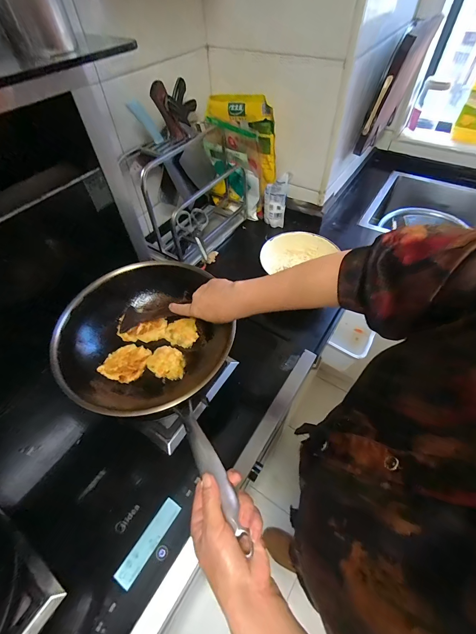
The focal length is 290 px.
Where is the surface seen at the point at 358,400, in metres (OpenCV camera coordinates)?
(0.136, 0.094, 0.322)

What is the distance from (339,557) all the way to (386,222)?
43.40 inches

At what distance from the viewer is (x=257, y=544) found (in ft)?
1.033

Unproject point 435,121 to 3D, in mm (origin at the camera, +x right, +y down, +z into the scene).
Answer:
(765, -759, 1105)

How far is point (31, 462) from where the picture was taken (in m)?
0.555

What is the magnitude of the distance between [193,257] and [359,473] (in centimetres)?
66.6

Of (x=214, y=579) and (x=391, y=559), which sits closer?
(x=391, y=559)

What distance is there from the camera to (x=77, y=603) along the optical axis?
1.353 feet

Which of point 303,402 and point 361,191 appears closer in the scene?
point 361,191

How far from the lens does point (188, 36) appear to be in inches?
31.80

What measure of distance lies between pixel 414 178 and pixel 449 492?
1221 mm

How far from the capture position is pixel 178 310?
1.741 feet

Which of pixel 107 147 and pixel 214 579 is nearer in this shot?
pixel 214 579

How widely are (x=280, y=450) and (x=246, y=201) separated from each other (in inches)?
39.94

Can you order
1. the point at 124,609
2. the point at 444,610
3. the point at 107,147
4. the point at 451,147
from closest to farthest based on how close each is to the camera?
the point at 444,610 → the point at 124,609 → the point at 107,147 → the point at 451,147

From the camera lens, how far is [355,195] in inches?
48.55

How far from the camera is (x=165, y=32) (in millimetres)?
792

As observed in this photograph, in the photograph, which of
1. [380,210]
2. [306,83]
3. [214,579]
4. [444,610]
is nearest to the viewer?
[444,610]

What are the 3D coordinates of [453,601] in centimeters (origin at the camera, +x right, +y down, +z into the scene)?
(13.2, 17.5, 17.5)

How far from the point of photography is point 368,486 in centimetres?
25.2

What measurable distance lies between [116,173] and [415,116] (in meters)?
1.082

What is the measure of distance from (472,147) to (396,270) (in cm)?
113.6

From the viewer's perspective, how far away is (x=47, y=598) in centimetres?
41.1
